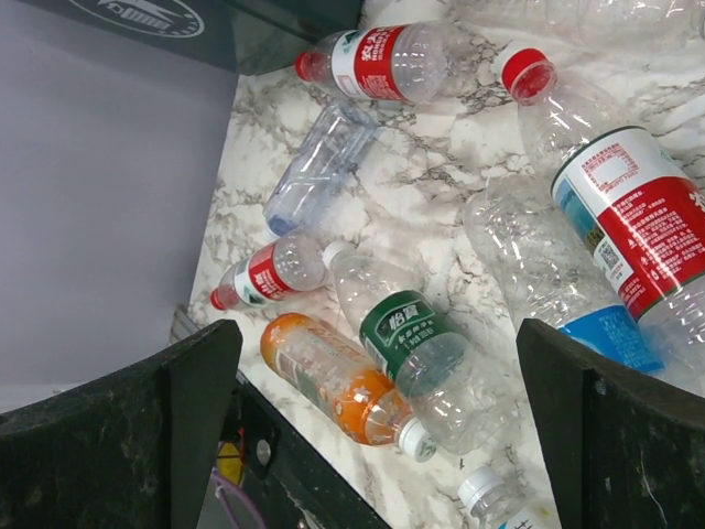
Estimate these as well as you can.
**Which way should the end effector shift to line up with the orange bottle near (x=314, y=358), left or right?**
Left

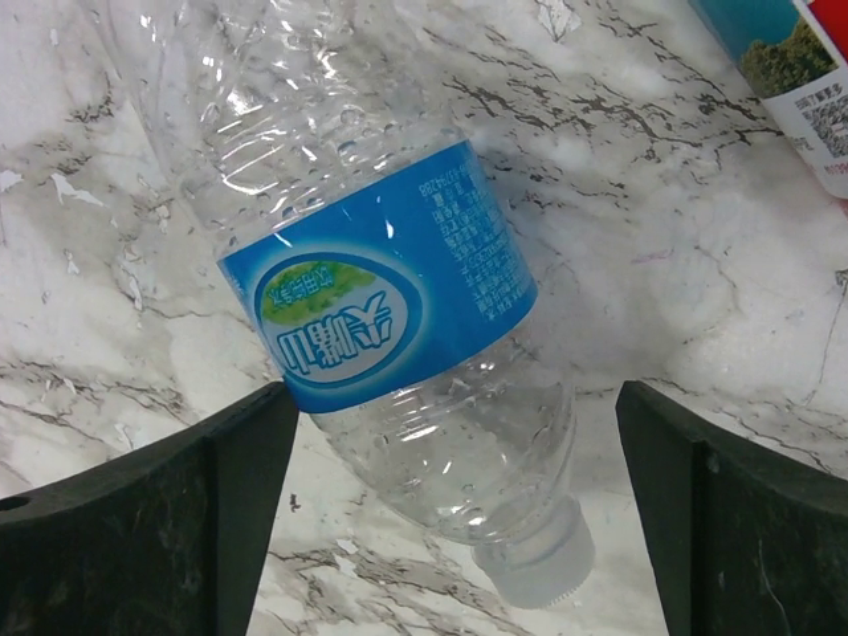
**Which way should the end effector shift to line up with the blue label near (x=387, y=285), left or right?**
Left

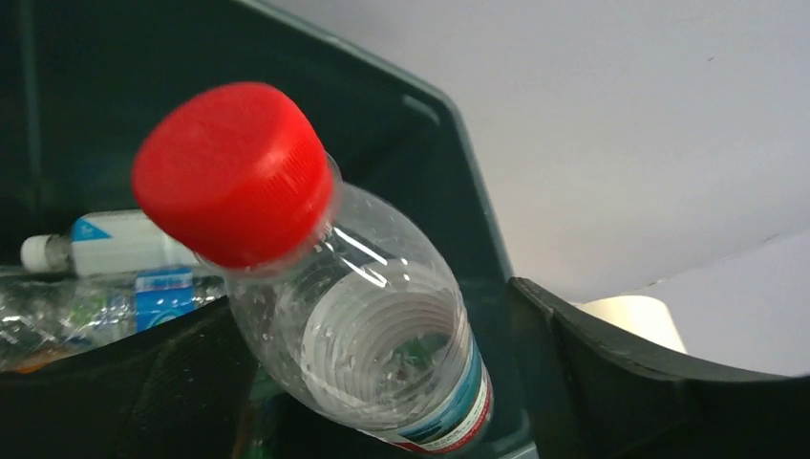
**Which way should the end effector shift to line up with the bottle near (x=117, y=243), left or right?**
Left

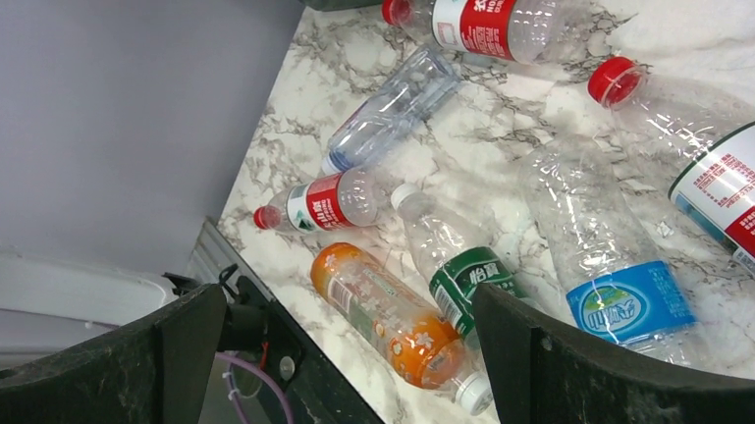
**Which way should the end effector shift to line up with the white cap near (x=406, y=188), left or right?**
Right

